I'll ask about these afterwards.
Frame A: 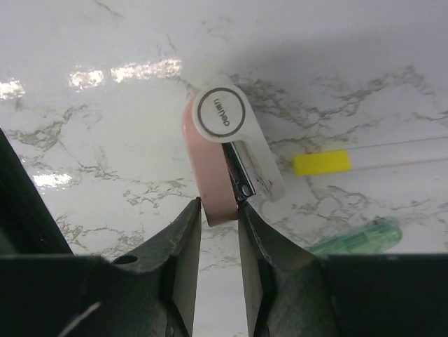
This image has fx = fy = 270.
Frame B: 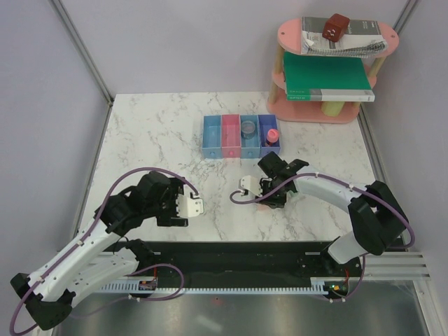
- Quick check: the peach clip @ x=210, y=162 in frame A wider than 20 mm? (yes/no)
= Yes.
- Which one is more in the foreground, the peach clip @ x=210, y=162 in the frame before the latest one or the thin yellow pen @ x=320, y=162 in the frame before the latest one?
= peach clip
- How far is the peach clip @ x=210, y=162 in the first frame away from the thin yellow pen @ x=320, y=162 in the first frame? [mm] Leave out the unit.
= 71
